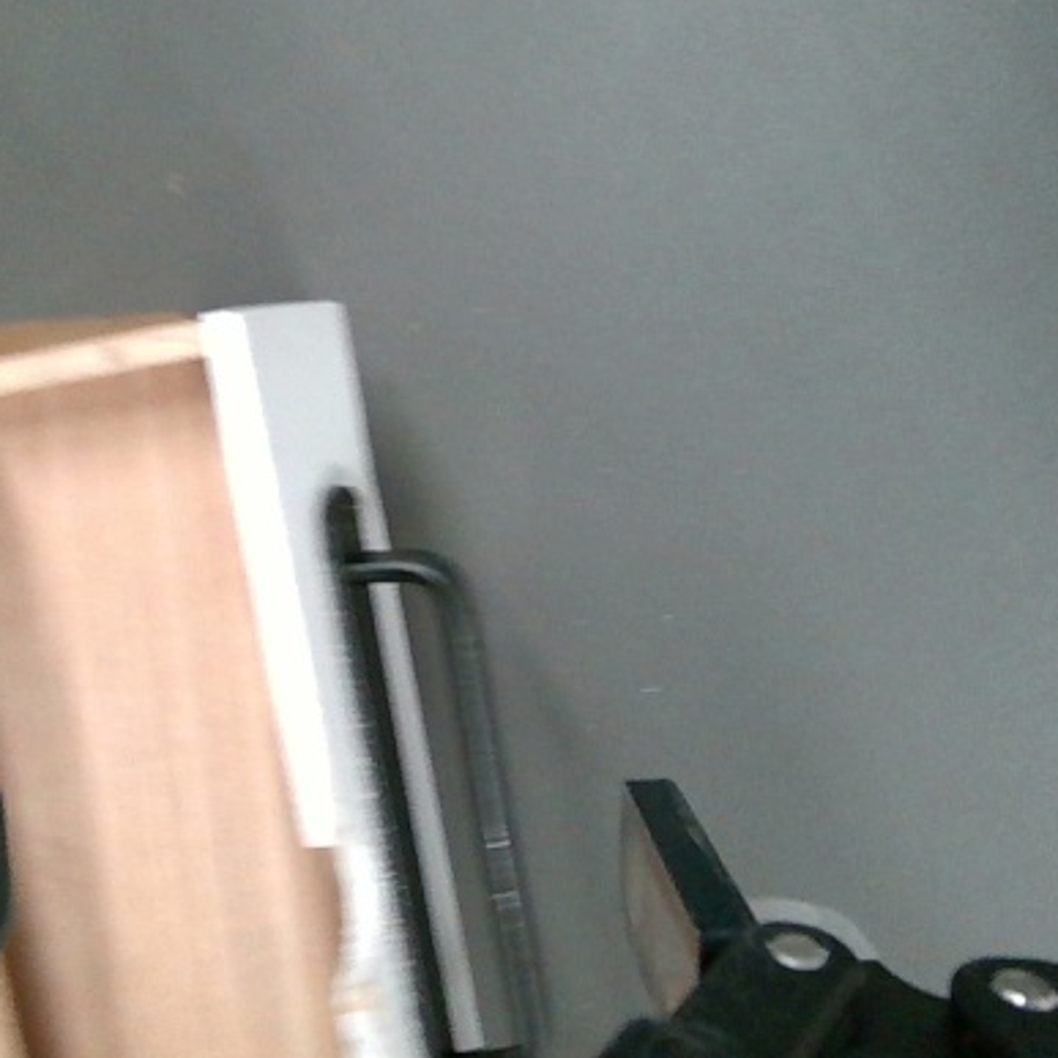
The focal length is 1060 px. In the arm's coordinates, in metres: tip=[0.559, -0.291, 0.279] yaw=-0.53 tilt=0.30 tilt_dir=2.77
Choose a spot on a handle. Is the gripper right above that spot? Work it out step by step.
Handle: pixel (466, 654)
Spot straight below the gripper: (565, 512)
Offset right in the image ≈ -0.009 m
Offset up in the image ≈ -0.014 m
Image right, in the arm's axes = (cos(yaw), sin(yaw)) = (cos(-0.53), sin(-0.53)) = (0.863, -0.506)
Image up, in the arm's axes = (-sin(yaw), cos(yaw)) = (0.506, 0.863)
Move = offset right · image right + offset up · image up = -0.009 · (0.863, -0.506) + (-0.014) · (0.506, 0.863) = (-0.015, -0.008) m
Target = tip + move = (0.559, -0.291) + (-0.015, -0.008) = (0.544, -0.299) m
Length of the move = √((-0.015)² + (-0.008)²) = 0.017 m
Lined up (within 0.02 m)? 0.017 < 0.02, so yes
